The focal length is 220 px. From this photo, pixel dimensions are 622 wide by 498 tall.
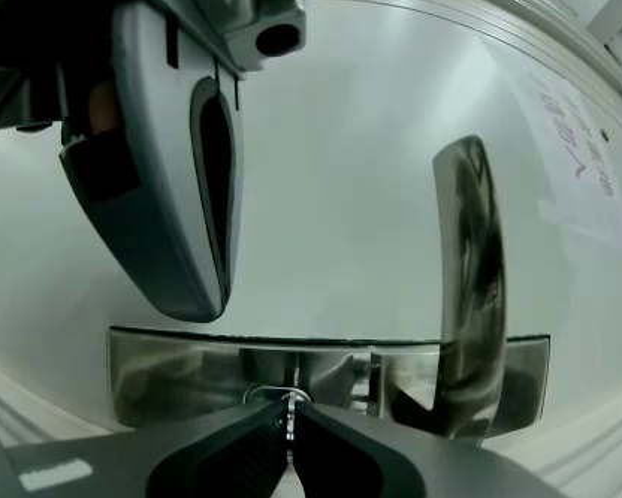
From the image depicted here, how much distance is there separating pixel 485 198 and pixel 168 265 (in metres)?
0.112

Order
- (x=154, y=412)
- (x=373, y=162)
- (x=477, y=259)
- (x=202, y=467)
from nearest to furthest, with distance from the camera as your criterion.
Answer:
(x=202, y=467), (x=477, y=259), (x=154, y=412), (x=373, y=162)

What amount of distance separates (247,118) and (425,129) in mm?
141

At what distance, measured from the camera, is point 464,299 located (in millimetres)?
69

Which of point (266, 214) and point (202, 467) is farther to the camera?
point (266, 214)

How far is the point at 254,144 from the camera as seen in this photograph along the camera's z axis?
0.532 feet

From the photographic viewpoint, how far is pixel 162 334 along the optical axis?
121 millimetres

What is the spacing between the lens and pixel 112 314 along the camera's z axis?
0.125 metres

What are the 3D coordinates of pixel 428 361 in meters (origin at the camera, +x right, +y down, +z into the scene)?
(0.069, 0.062, 0.111)

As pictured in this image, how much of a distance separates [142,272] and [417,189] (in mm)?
165

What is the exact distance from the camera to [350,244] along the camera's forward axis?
141 mm

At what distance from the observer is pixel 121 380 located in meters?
0.107

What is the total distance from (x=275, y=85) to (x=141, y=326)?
218 mm

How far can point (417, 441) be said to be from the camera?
0.172ft

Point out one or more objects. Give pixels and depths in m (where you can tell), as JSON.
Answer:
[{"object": "round keyhole", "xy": [272, 395]}, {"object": "steel lock plate", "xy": [171, 370], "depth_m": 0.110}, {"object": "key", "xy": [290, 428]}]

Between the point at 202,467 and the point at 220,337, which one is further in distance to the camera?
the point at 220,337

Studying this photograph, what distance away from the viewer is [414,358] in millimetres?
111

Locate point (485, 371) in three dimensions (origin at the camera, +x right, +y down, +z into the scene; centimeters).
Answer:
(5.8, 3.8, 5.6)
